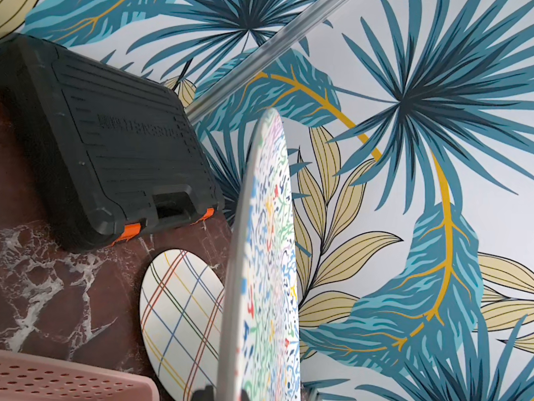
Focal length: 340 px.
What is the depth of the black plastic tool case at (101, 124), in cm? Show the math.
Physical size ≈ 27.0 cm
Edge pixels: (75, 54), (143, 232)
Size in the image = sqrt((143 - 75)^2 + (232 - 54)^2) = 191 px
Depth = focal length * physical size / size in the image = 340 * 27.0 / 191 = 48.1 cm
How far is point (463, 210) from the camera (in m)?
0.674
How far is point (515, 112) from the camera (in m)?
0.624
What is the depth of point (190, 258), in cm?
65.1
